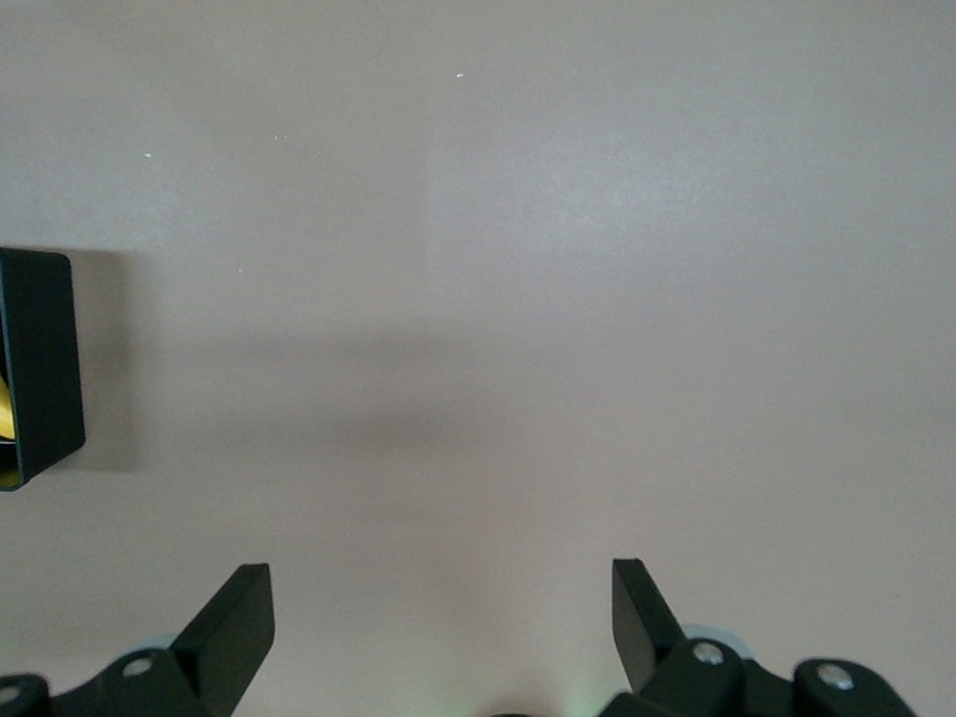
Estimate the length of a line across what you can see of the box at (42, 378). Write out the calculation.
Actual size ≈ 22.4 cm
Opposite edges: (42, 251), (42, 471)
Size in pixels = 471 - 251 = 220 px
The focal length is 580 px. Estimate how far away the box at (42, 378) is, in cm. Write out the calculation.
Depth = focal length * actual size / size in pixels = 580 * 22.4 / 220 = 59.1 cm
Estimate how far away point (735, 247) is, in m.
0.59
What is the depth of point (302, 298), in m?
0.62
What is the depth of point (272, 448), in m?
0.66
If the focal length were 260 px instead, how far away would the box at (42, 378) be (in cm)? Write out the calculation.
Depth = focal length * actual size / size in pixels = 260 * 22.4 / 220 = 26.5 cm
